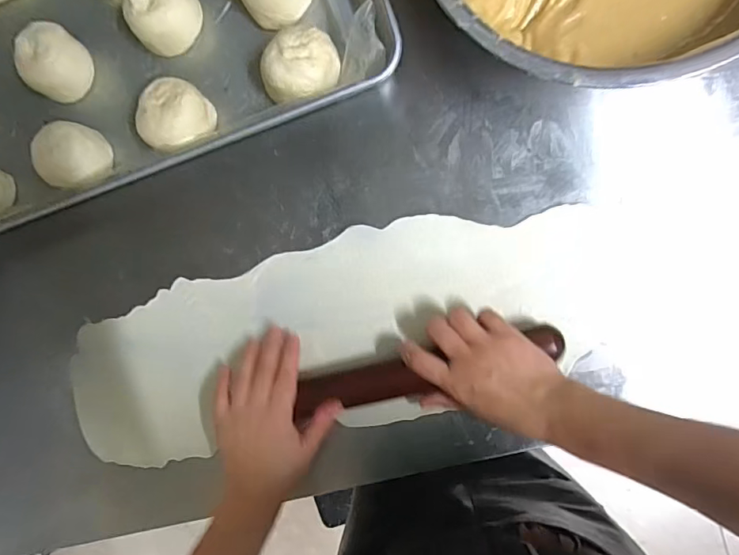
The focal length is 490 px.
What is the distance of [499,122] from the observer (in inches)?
18.72

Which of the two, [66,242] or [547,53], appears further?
[66,242]

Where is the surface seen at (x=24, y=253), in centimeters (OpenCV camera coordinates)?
(-47.1, -3.0, 66.2)

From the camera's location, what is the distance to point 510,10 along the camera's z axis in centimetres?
45.0

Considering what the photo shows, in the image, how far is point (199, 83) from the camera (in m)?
0.52

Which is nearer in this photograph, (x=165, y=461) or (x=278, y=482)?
(x=278, y=482)

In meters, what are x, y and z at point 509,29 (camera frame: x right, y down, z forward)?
(0.123, -0.215, 0.453)

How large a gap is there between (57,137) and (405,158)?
0.34 m

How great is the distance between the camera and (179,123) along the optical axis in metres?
0.47

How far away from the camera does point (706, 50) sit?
36.7cm

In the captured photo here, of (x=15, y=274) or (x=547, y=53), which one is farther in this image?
(x=15, y=274)

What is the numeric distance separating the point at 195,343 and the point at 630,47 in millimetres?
488

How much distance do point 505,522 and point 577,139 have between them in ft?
1.15

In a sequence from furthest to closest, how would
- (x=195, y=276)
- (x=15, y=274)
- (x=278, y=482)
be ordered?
(x=15, y=274) → (x=195, y=276) → (x=278, y=482)

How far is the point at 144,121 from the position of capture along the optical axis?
475 mm

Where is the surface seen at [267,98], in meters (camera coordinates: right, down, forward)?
(-0.103, -0.178, 0.508)

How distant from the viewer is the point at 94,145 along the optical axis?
0.50 metres

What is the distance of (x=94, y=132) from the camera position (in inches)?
19.91

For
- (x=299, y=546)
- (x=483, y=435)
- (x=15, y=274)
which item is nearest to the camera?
(x=483, y=435)

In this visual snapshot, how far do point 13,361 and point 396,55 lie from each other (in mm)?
667

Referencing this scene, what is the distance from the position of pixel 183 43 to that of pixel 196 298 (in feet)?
0.84

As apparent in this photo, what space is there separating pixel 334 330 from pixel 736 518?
33.6 centimetres

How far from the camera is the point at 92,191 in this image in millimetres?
498
